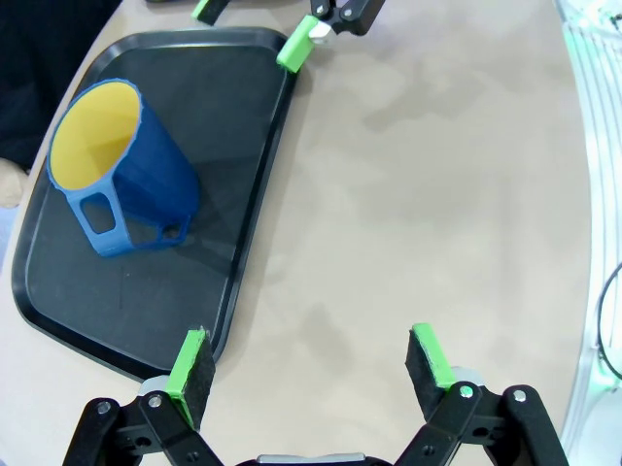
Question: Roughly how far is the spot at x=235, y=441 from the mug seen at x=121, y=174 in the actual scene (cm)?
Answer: Taking depth into account, the spot at x=235, y=441 and the mug seen at x=121, y=174 are 21.4 cm apart.

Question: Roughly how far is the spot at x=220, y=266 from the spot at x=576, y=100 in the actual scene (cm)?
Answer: Taking depth into account, the spot at x=220, y=266 and the spot at x=576, y=100 are 39.8 cm apart.

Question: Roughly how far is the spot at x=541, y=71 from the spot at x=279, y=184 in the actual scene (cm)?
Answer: Taking depth into account, the spot at x=541, y=71 and the spot at x=279, y=184 are 30.8 cm apart.

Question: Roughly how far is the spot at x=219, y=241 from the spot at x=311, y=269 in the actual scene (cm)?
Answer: Taking depth into account, the spot at x=219, y=241 and the spot at x=311, y=269 are 7.8 cm apart.

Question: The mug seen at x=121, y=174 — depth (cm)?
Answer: Measured from the camera, the mug seen at x=121, y=174 is 17.4 cm away.

